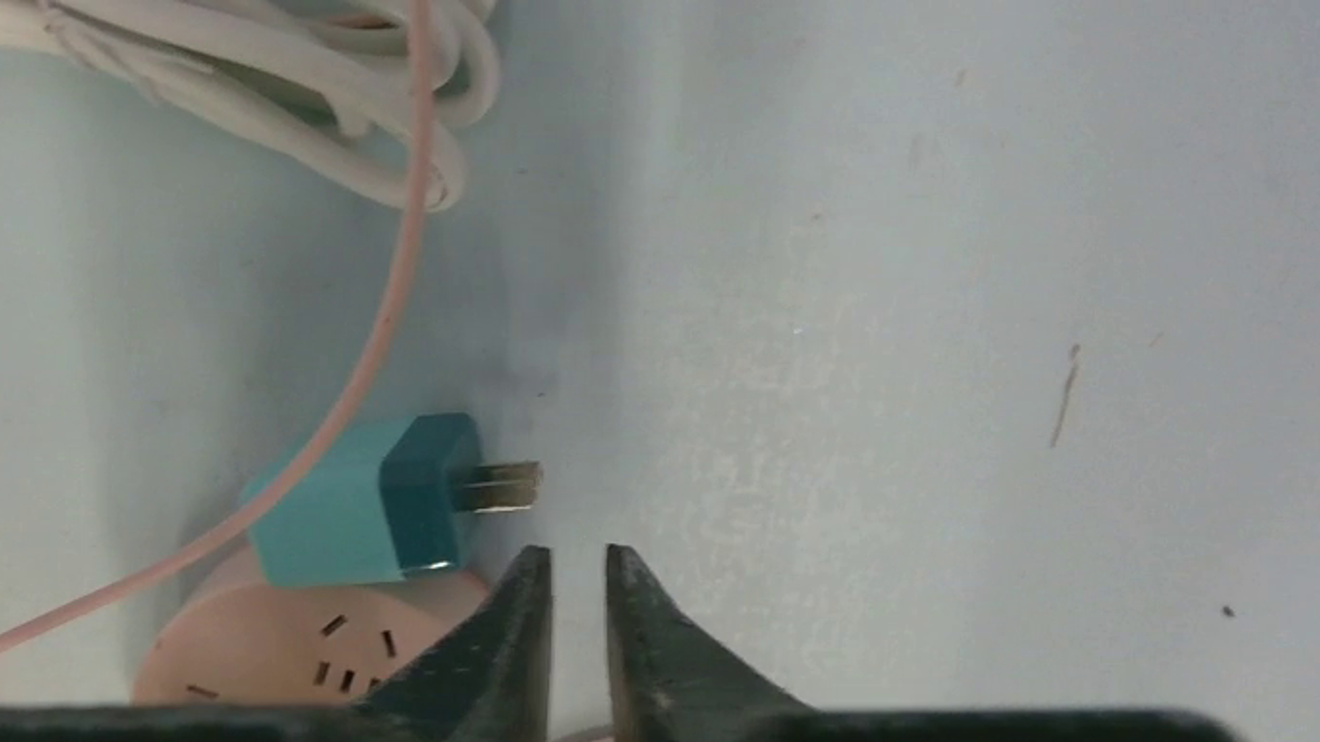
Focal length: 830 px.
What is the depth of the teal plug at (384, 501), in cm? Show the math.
Real size ≈ 6.0 cm
Edge pixels: (262, 519), (537, 480)
Size in the image = √((537 - 262)² + (519 - 480)²) = 278 px
Depth = focal length × real size / size in the image = 830 × 6.0 / 278 = 17.9 cm
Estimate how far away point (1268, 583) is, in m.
0.217
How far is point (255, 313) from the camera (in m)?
0.199
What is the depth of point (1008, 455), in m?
0.206
